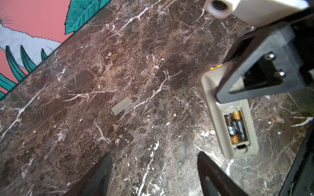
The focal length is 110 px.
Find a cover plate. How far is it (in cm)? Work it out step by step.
Location: (121, 106)
Edge pixels: (112, 112), (130, 99)
Size in pixels = sqrt((130 - 112)^2 + (112 - 99)^2) = 22 px
True size ≈ 5.9 cm
Distance from the camera = focal length * true size / size in pixels = 110 * 5.9 / 22 = 29.5 cm
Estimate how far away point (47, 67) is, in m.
0.374
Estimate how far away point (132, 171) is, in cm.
26.2
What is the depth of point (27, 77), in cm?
36.9
